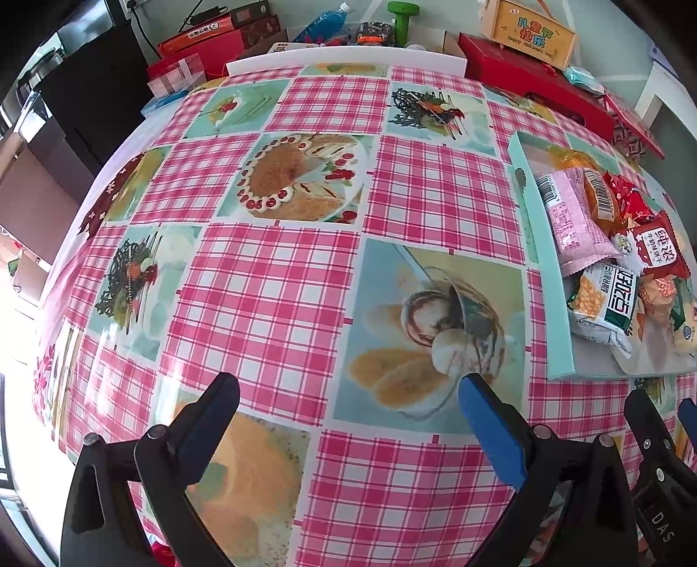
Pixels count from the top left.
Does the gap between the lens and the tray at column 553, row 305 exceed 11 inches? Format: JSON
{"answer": false}
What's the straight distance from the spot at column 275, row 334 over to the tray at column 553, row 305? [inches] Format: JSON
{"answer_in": 7.1}
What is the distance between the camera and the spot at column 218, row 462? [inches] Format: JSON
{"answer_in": 5.0}
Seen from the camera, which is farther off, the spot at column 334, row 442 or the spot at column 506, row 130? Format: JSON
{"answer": "spot at column 506, row 130"}
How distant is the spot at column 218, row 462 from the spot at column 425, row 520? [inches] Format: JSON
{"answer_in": 5.0}
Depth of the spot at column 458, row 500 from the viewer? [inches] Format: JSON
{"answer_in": 4.5}
